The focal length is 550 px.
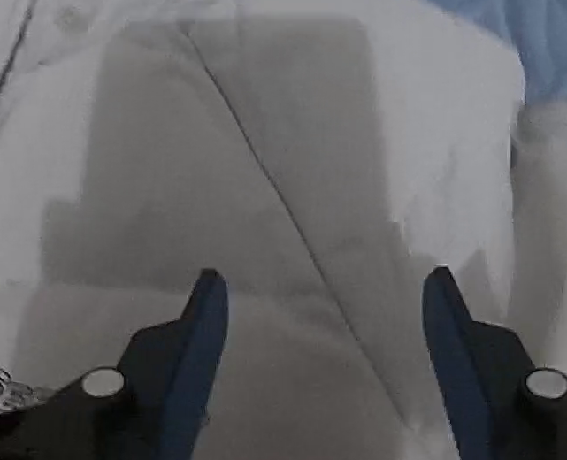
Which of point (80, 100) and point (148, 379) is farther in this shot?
point (80, 100)

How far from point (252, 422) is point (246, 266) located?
44 millimetres

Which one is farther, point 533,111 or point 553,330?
point 533,111

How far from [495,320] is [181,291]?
0.089 m

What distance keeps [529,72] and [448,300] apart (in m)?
0.163

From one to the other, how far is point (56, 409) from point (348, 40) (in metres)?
0.154

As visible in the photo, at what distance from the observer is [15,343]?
13.8 centimetres

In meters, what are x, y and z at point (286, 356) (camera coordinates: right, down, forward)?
(0.000, 0.033, 0.141)

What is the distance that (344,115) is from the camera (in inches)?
6.79

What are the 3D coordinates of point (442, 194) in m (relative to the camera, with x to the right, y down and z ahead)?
(0.049, -0.010, 0.164)

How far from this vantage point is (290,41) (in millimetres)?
183

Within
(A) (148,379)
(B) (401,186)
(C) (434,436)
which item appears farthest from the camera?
(B) (401,186)

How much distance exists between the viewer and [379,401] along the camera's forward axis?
0.136m

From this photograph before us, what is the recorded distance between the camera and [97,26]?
0.181 meters

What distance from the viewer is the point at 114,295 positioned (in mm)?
147

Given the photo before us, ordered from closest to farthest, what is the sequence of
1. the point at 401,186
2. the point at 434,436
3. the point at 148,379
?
the point at 148,379
the point at 434,436
the point at 401,186

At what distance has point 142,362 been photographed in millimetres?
91

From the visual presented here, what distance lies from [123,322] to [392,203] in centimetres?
8.5

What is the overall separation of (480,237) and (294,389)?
2.84 inches

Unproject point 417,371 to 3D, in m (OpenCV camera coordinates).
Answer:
(0.035, 0.039, 0.141)

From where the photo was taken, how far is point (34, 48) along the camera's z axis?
0.583 feet

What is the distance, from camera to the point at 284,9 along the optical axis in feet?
0.614

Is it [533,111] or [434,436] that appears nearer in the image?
[434,436]
